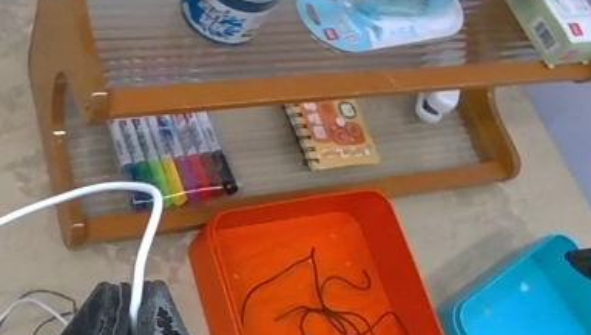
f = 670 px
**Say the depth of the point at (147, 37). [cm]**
47.4 cm

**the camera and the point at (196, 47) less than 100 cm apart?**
yes

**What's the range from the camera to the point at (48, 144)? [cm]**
53.5 cm

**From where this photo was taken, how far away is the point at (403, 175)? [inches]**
27.7 in

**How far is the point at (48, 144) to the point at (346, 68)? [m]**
0.253 m

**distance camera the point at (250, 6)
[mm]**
465 mm

